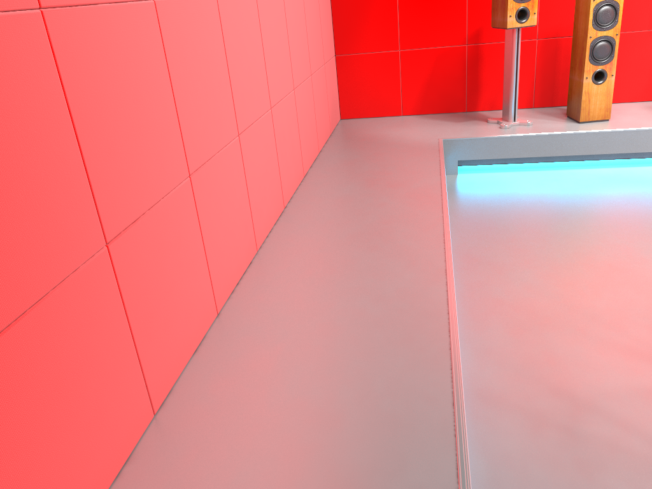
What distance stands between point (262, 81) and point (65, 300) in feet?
5.26

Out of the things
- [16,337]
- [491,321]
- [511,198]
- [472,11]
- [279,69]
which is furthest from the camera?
[472,11]

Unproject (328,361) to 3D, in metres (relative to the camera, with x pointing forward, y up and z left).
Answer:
(1.64, -0.34, -0.01)

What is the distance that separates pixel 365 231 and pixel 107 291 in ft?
4.52

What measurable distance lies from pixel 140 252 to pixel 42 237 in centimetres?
36

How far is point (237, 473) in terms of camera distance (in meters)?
1.29

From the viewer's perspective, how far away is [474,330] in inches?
84.8

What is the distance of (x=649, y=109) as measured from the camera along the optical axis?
13.0ft

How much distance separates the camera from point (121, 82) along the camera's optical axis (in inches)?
53.5

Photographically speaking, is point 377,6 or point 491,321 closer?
point 491,321

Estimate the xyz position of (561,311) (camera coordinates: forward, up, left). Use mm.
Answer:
(2210, -263, -924)

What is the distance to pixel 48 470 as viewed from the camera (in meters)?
1.08

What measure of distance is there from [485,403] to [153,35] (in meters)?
1.46

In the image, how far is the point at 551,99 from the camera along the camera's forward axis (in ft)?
14.1

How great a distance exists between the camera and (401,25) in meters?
4.24

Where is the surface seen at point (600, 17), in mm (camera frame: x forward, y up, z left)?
(3509, 1411, -1703)

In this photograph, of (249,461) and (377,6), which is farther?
(377,6)

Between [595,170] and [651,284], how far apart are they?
1.52m

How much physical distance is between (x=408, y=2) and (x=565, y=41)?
46.1 inches

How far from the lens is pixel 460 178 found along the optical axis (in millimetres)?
3766

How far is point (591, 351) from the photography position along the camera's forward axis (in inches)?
77.6

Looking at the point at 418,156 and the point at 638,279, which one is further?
the point at 418,156

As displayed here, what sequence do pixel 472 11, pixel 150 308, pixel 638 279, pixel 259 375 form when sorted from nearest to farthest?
pixel 150 308 → pixel 259 375 → pixel 638 279 → pixel 472 11
